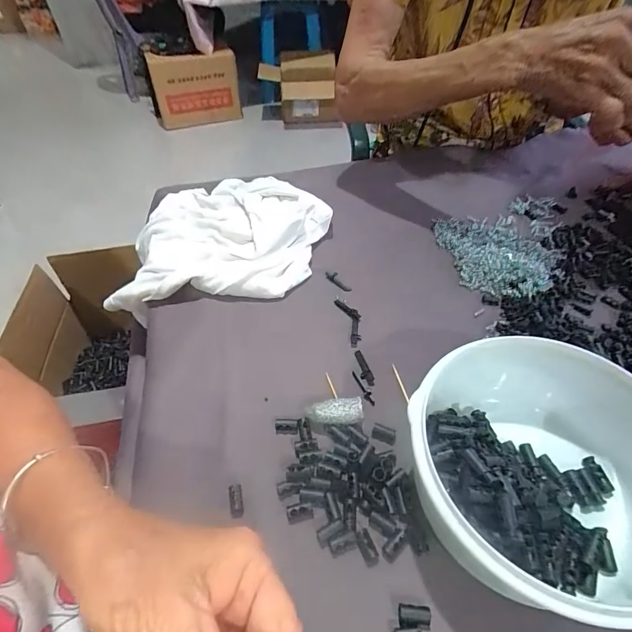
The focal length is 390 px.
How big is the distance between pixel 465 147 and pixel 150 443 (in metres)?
0.596

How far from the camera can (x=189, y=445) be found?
0.311 m

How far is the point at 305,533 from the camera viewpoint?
26.7 centimetres

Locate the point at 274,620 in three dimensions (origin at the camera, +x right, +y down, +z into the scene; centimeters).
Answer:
(-1.9, 13.6, 17.3)

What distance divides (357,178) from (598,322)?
1.191ft

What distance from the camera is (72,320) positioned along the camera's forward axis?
2.833 ft

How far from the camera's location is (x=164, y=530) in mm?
183

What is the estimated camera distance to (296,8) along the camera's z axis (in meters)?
1.736

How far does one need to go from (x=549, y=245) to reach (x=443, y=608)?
1.256ft

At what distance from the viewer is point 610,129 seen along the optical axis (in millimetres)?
340

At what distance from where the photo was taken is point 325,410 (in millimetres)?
309

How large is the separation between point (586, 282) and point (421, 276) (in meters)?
0.170

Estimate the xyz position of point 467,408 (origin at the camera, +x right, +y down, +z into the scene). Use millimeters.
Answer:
(126, 77, 321)

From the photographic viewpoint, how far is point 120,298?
425 mm

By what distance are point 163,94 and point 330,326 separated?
1.852 meters

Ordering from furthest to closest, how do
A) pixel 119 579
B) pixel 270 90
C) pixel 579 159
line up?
pixel 270 90
pixel 579 159
pixel 119 579

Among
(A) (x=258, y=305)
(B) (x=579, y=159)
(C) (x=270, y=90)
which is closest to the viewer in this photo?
(A) (x=258, y=305)

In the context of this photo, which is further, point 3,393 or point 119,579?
point 3,393

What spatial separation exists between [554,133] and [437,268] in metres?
0.395

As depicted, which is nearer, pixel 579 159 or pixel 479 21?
pixel 479 21

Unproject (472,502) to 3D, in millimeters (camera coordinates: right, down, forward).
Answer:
(92, 110, 228)

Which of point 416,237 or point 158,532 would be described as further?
point 416,237

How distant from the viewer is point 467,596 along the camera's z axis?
0.789ft
